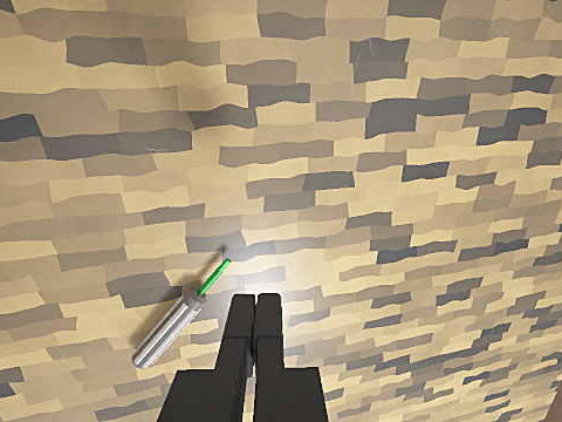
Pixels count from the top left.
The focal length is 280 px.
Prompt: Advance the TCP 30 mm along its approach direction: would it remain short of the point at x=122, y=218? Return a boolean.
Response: true

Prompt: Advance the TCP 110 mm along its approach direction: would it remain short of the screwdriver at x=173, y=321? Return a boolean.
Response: false

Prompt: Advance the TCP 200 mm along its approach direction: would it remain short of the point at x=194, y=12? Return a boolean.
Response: false

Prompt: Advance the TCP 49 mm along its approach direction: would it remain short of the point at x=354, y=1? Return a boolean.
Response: true

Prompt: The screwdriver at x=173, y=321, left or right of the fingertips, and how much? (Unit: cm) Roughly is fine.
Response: It's 7 cm left.

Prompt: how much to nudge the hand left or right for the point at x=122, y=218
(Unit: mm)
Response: Should be 96 mm left.

